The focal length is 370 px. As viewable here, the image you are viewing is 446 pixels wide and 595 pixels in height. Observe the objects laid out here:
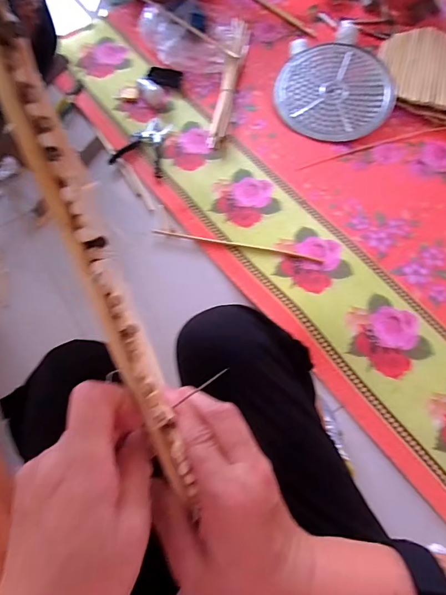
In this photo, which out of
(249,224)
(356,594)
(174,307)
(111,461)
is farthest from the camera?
(249,224)

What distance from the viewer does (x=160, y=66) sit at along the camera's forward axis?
3.620ft

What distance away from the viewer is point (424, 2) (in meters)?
1.190

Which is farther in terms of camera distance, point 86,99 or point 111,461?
point 86,99

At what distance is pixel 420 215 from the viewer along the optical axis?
0.907 metres

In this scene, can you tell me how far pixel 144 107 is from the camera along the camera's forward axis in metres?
1.047

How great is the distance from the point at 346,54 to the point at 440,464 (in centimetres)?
103.7

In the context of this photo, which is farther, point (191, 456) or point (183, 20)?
point (183, 20)

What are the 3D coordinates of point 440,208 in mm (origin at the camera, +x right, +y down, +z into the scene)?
(526, -215, 905)

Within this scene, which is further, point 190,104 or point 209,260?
point 190,104

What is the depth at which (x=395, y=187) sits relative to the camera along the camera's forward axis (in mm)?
923

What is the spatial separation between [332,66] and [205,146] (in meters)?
0.426

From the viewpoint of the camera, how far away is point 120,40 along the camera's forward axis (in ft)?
3.799

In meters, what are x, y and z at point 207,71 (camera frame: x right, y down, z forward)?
(-0.046, -0.660, 1.093)

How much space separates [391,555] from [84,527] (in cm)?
19.5

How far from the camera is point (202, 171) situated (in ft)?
3.163

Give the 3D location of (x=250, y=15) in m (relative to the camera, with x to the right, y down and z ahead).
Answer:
(0.088, -0.900, 1.197)

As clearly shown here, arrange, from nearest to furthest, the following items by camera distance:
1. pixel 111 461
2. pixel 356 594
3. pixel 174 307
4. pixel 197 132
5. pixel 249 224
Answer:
pixel 111 461, pixel 356 594, pixel 174 307, pixel 249 224, pixel 197 132

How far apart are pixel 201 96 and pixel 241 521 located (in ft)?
3.654

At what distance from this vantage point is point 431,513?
0.660 meters

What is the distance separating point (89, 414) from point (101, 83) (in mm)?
1173

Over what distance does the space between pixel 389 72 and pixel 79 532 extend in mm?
1236

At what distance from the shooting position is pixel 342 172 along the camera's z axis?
963 mm
